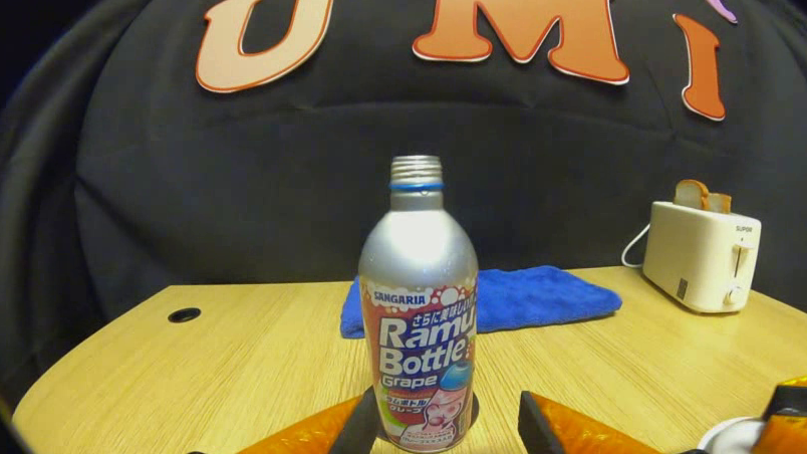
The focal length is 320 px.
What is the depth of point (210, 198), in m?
0.42
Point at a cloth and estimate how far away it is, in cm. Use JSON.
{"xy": [531, 297], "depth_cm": 37.9}
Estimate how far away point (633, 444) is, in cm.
8.6
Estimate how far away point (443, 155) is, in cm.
43.4
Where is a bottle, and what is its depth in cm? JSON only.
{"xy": [420, 269], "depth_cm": 13.5}
